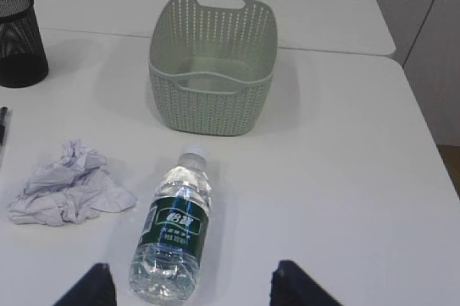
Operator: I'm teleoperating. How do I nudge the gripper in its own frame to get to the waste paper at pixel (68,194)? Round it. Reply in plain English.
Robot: Move 12 cm left, 11 cm down and 29 cm forward.
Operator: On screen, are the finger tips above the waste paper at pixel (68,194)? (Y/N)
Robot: N.
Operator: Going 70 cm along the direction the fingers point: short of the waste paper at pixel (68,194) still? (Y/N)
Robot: N
